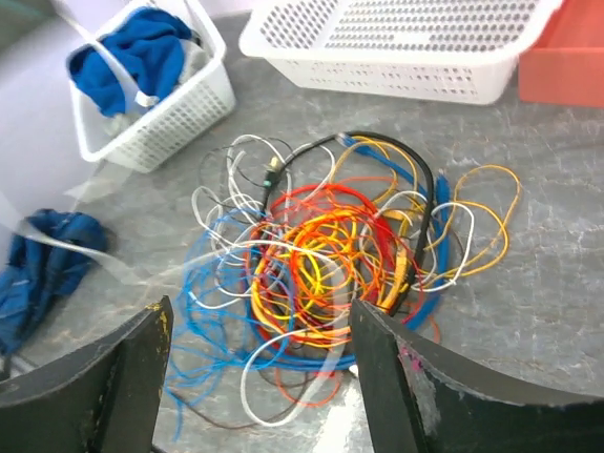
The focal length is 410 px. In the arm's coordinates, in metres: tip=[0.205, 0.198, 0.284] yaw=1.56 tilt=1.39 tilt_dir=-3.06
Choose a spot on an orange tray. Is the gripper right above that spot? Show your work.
Orange tray: at (560, 70)
Where the gripper would land: (407, 406)
Error right in the picture ≈ 0.195 m
Error up in the picture ≈ 0.272 m
Picture right, in the arm's axes = (cos(yaw), sin(yaw)) = (cos(1.56), sin(1.56)) = (0.011, 1.000)
Picture up, in the arm's axes = (-sin(yaw), cos(yaw)) = (-1.000, 0.011)
Move = error right * picture right + error up * picture up = 0.195 * (0.011, 1.000) + 0.272 * (-1.000, 0.011) = (-0.270, 0.198) m
Target = tip + move = (0.205, 0.198) + (-0.270, 0.198) = (-0.065, 0.396) m
Distance to move = sqrt((-0.270)^2 + 0.198^2) = 0.335 m
Lined up (within 0.02 m)? 0.335 >= 0.02, so no
